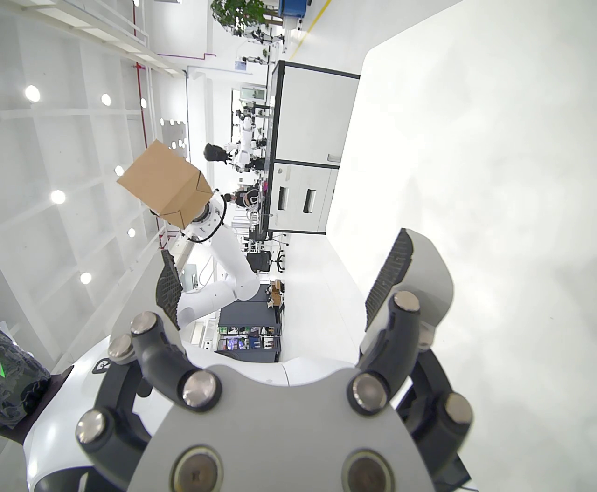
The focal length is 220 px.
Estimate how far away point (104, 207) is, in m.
5.212
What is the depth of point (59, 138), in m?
4.019
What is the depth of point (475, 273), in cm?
29.2
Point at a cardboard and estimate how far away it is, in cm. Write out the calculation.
Pixel: (160, 178)
Edge pixels: (149, 207), (187, 162)
Size in the image = sqrt((187 - 149)^2 + (207 - 162)^2) = 59 px
True size: about 7.7 cm
Depth = focal length * true size / size in the image = 220 * 7.7 / 59 = 28.7 cm
